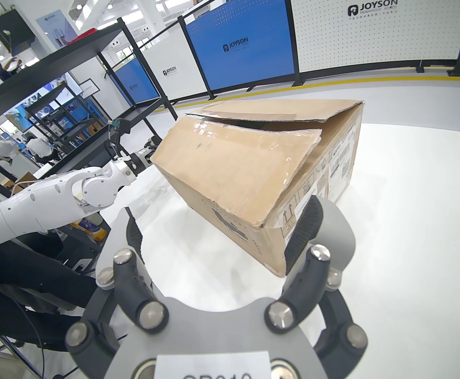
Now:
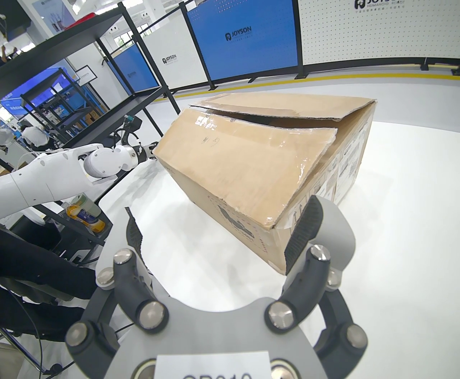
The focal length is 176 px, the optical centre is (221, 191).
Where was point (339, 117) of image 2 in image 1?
[324, 119]
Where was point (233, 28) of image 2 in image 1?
[230, 39]
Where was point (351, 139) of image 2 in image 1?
[339, 140]
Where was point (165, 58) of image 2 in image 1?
[166, 70]
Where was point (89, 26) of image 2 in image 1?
[89, 41]
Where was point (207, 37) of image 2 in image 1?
[205, 48]
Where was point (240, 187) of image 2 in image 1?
[231, 189]
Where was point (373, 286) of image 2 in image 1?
[370, 286]
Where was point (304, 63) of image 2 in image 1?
[300, 70]
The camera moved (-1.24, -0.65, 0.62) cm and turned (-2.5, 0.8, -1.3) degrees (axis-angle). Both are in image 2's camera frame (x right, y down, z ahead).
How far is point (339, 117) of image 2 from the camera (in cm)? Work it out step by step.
In image 1: (324, 119)
Lens distortion: too large to triangulate
Depth ~ 16.8 cm
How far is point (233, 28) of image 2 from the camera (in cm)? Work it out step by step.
In image 1: (230, 39)
Lens distortion: too large to triangulate
Depth ~ 205.6 cm
